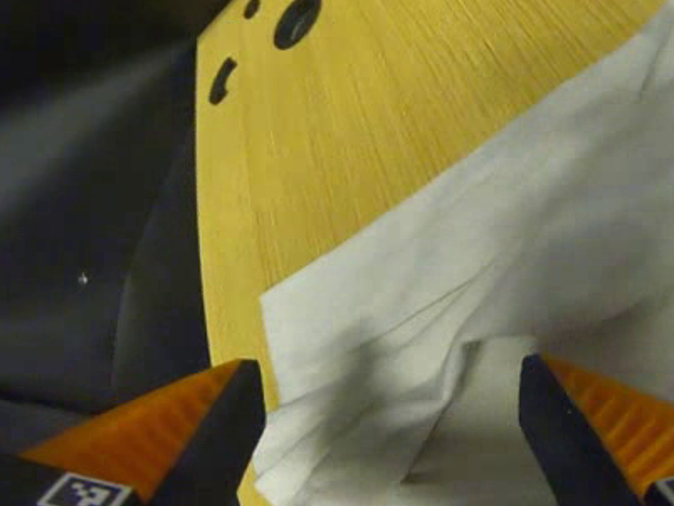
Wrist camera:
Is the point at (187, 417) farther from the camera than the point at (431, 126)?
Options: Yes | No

No

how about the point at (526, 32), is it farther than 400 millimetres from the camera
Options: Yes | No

No

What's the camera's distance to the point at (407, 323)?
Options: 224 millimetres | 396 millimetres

224 millimetres

